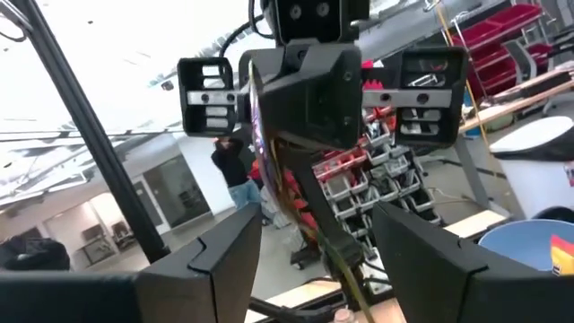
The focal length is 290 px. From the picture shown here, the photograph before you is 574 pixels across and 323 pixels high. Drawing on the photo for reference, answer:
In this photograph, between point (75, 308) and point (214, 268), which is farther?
point (214, 268)

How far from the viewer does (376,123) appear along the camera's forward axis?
213.6cm

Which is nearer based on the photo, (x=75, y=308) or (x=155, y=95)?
(x=75, y=308)

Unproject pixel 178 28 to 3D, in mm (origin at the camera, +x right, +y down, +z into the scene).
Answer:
(-1371, -1683, 3584)

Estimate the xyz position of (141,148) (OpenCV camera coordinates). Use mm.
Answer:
(-2457, -247, 4825)

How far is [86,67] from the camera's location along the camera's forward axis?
3.440 metres

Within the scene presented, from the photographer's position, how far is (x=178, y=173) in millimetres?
4803

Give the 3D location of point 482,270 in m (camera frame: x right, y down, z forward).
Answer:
(0.039, 0.022, 0.058)

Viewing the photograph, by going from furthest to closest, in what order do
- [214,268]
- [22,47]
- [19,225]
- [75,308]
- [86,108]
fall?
1. [19,225]
2. [22,47]
3. [86,108]
4. [214,268]
5. [75,308]

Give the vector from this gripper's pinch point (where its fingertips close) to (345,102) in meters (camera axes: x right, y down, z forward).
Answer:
(0.022, -0.053, 0.054)

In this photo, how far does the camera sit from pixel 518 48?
372.4cm

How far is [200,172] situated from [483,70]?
459.7 cm

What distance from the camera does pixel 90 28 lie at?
307.7cm

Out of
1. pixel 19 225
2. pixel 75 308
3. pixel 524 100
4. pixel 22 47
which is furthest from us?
pixel 19 225

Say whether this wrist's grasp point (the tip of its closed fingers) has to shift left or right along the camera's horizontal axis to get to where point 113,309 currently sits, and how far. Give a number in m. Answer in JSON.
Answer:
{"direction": "left", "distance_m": 0.032}

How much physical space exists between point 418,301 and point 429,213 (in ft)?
7.725

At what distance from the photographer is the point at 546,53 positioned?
3555 millimetres

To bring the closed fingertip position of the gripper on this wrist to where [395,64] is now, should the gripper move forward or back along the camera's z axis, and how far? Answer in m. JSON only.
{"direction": "forward", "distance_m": 0.067}

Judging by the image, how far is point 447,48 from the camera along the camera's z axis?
0.162 meters

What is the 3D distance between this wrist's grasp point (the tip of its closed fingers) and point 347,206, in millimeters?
2170

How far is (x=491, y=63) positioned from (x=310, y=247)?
3766 mm

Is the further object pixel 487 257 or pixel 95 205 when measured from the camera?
pixel 95 205

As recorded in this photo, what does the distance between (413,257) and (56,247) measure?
0.802 metres

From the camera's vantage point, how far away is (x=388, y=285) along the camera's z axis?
61.2 cm

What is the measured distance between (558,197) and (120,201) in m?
2.288

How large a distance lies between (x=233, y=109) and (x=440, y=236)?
17.9 cm

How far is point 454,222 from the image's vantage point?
7.690ft
